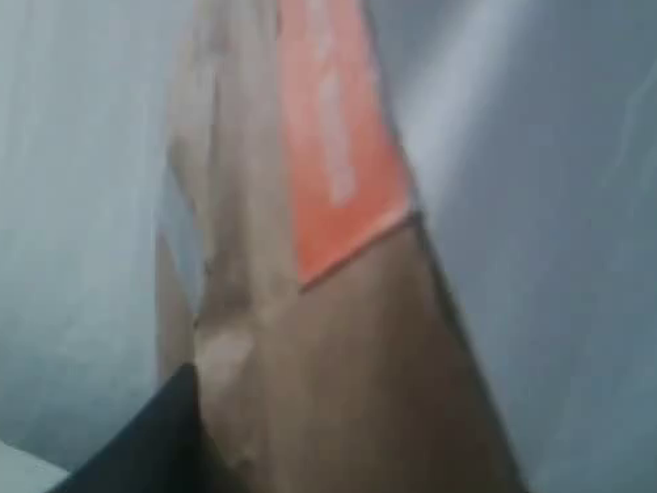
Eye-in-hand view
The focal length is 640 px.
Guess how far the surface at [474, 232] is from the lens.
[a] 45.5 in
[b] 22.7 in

b

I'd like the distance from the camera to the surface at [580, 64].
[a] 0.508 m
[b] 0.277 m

a

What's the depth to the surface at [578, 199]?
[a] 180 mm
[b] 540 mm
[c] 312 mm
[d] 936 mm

b

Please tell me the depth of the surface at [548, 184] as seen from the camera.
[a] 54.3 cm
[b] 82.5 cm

a

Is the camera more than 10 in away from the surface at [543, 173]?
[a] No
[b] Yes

b

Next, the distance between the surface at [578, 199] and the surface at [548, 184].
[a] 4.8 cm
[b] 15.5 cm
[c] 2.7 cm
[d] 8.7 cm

c

